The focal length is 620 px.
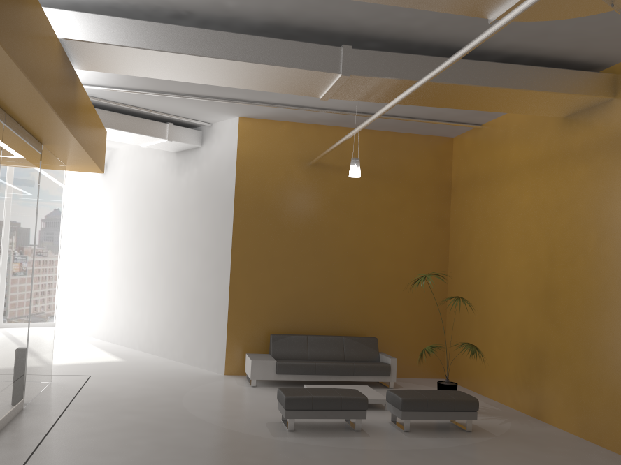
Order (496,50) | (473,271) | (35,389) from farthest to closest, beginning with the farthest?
(473,271), (35,389), (496,50)

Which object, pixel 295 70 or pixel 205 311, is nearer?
pixel 295 70

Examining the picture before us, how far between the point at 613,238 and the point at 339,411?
3.78 meters

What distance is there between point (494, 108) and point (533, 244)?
2.14 m

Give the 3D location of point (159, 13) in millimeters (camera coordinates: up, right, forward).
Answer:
(2308, -1595, 6524)

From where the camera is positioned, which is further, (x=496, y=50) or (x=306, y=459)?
(x=496, y=50)

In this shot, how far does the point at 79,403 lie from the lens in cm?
794

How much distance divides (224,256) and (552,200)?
5.44m

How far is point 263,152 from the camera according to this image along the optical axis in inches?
430

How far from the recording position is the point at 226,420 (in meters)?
7.50

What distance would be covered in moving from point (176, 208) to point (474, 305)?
5.94 meters

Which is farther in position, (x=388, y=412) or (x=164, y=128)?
(x=164, y=128)

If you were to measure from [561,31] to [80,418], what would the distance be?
687 cm

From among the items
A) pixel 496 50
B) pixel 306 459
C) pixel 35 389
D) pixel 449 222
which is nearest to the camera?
pixel 306 459

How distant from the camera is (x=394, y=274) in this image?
11340mm

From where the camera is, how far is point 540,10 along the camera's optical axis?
5.14 m

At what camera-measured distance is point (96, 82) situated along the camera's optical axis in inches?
361

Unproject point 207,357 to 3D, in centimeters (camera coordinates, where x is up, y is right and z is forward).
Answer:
(-224, -184, 1102)

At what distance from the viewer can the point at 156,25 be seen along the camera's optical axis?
249 inches

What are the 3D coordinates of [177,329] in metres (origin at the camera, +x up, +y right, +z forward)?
(-1.87, -2.55, 11.84)

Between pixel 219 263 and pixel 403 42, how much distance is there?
17.8ft

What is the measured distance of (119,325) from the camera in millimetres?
13706

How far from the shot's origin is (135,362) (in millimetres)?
11473
